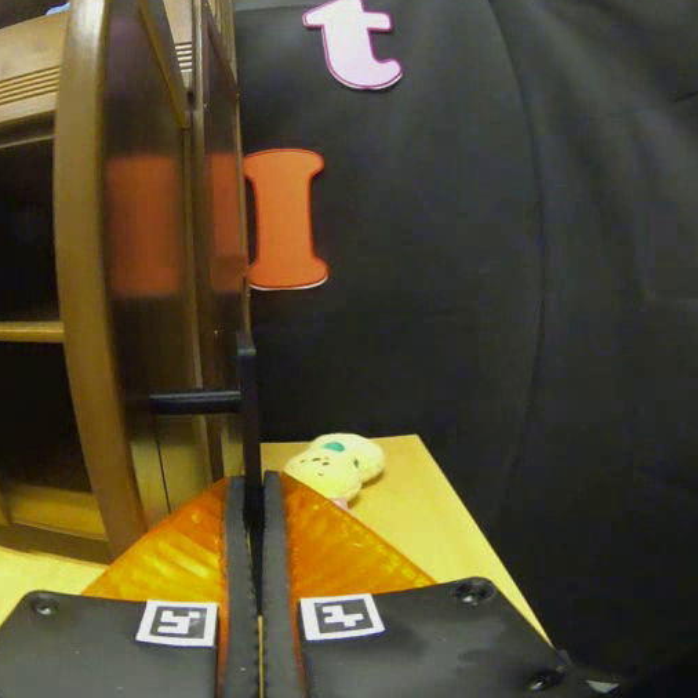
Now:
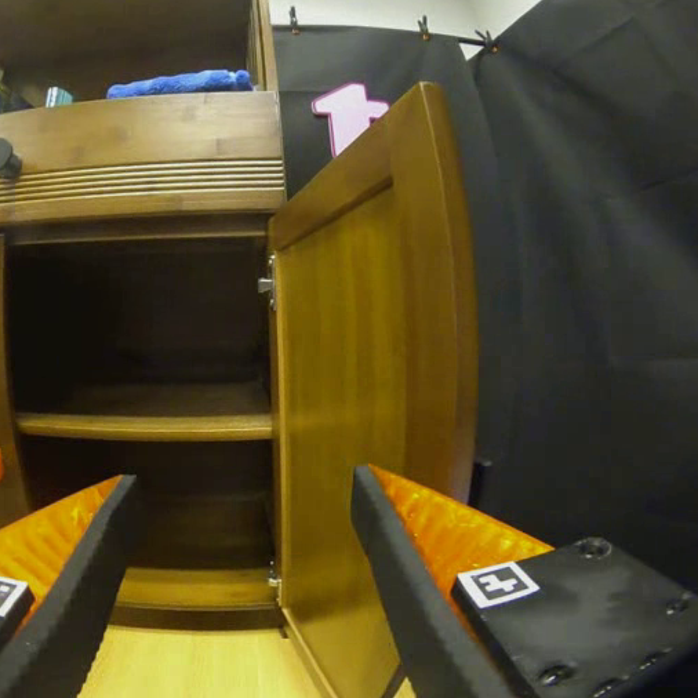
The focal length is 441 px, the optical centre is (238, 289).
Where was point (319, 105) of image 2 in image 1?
[310, 18]
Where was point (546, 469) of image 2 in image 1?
[571, 421]
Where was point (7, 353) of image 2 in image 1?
out of view
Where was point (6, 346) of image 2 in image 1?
out of view
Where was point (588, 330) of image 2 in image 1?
[619, 261]
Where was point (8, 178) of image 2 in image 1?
out of view
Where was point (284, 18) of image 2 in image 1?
out of view
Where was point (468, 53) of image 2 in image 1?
out of view
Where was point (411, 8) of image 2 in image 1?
out of view
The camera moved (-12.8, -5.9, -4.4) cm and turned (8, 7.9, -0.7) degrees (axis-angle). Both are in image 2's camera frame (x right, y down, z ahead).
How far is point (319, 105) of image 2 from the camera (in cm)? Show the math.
In image 1: (310, 18)
Lens distortion: too large to triangulate
Estimated depth ~ 90.5 cm
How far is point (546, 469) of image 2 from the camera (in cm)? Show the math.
In image 1: (571, 421)
Lens distortion: too large to triangulate
Estimated depth ~ 72.2 cm
